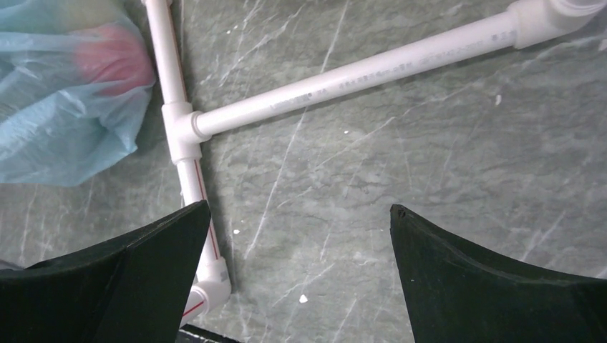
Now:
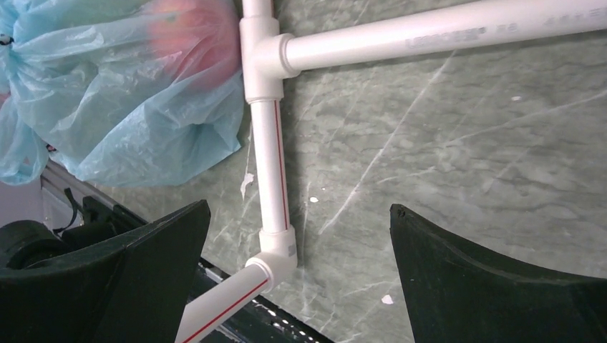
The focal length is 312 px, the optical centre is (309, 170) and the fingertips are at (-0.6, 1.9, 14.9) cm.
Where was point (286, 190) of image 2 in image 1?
[214, 228]
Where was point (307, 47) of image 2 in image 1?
[211, 118]
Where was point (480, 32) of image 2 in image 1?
[309, 96]
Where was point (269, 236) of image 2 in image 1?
[203, 267]
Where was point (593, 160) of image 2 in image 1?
[395, 162]
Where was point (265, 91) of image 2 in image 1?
[186, 153]
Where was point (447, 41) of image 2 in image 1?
[294, 103]
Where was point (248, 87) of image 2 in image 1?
[173, 152]
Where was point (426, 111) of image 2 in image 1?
[298, 149]
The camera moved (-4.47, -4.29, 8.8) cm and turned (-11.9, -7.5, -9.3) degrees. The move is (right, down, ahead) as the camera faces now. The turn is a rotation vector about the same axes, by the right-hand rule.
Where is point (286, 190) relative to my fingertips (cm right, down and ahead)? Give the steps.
Same point in image 1: (214, 228)
Lens distortion: small
With the camera's turn undone = (214, 228) rotated by (11.9, 7.5, 9.3) degrees = (255, 150)
Disparity in y = 150 − 190 = -40 px
Pixels from centre = 150 − 170 = -20 px
Depth = (focal length × move down − pixels from centre × move ahead) ÷ disparity = (312 × (-4.29) − (-20) × 8.8) ÷ (-40) = (-1338.48 − (-176)) ÷ (-40) = -1162.48 ÷ (-40) = 29.1 cm
Right of the camera = (x − centre x) × depth ÷ focal length = (286 − 309) × 29.1 ÷ 312 = -2.1 cm
Down from the camera = (y − centre y) × depth ÷ focal length = (190 − 170) × 29.1 ÷ 312 = 1.9 cm
Offset = (right, down, depth) − fingertips = (-2.1, 1.9, 29.1) − (-0.6, 1.9, 14.9) = (-1.5, 0.0, 14.2) cm
Between the fingers? no
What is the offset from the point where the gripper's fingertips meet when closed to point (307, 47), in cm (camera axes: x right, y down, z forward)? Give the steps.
Same point in image 1: (211, 118)
Lens distortion: small
With the camera's turn undone = (211, 118) rotated by (11.9, 7.5, 9.3) degrees = (265, 38)
Disparity in x = 265 − 307 = -42 px
Pixels from centre = 265 − 309 = -44 px
Depth = (focal length × move right − pixels from centre × move ahead) ÷ disparity = (312 × (-4.47) − (-44) × 8.8) ÷ (-42) = (-1394.64 − (-387.2)) ÷ (-42) = -1007.44 ÷ (-42) = 24.0 cm
Right of the camera = (x − centre x) × depth ÷ focal length = (307 − 309) × 24.0 ÷ 312 = -0.2 cm
Down from the camera = (y − centre y) × depth ÷ focal length = (47 − 170) × 24.0 ÷ 312 = -9.5 cm
Offset = (right, down, depth) − fingertips = (-0.2, -9.5, 24.0) − (-0.6, 1.9, 14.9) = (0.4, -11.4, 9.1) cm
Between the fingers? no
